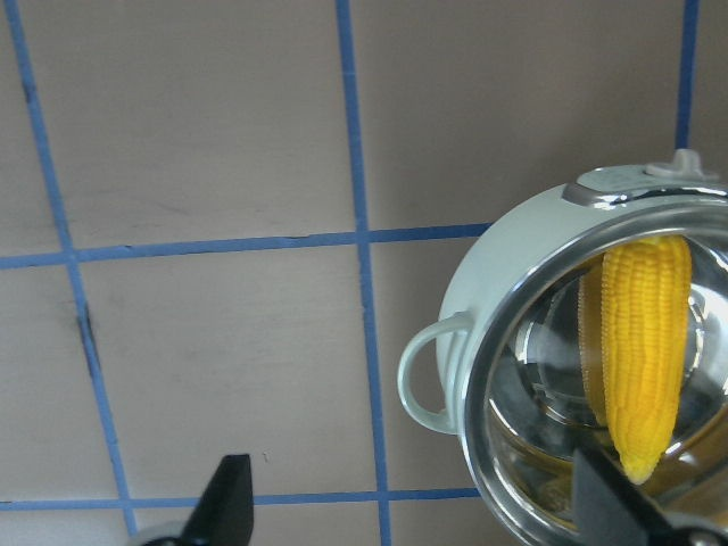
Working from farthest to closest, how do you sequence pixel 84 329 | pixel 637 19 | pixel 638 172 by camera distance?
pixel 84 329, pixel 637 19, pixel 638 172

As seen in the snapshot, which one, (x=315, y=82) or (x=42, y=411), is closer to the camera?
(x=315, y=82)

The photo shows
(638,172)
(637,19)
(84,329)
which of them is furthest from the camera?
(84,329)

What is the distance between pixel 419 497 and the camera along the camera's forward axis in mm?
470

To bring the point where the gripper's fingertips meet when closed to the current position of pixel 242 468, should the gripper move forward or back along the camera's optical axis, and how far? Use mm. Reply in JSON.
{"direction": "back", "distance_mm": 24}

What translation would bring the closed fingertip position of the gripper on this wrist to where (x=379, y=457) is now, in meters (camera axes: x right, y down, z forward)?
(-0.003, 0.104, 0.301)

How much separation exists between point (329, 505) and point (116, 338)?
238 mm

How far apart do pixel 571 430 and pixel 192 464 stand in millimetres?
324

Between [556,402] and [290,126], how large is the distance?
0.941ft

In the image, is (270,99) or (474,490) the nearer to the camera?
(270,99)

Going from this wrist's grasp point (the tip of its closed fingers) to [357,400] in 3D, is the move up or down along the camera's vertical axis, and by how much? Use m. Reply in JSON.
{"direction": "down", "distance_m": 0.051}

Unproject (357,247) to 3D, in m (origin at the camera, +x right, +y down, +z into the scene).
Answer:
(-0.009, -0.019, 0.412)

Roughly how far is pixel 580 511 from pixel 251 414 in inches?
14.05

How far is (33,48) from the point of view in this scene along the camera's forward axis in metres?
0.382

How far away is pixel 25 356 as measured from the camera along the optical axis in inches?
17.70

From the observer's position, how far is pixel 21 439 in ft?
1.548

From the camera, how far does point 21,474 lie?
48.2 centimetres

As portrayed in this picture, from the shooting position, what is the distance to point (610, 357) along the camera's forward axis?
34.7 cm

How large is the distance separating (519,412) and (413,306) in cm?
11.2

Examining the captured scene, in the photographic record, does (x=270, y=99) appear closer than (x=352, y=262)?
Yes

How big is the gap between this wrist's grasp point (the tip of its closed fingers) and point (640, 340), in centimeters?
23.2

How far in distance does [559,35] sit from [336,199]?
195 millimetres

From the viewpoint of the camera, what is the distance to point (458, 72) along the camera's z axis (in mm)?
375

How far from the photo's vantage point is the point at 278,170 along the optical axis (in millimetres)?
399

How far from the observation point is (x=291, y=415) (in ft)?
1.488

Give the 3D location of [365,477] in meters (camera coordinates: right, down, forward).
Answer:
(-0.003, 0.182, 0.467)

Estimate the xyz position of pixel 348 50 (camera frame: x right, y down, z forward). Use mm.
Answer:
(-14, -158, 374)
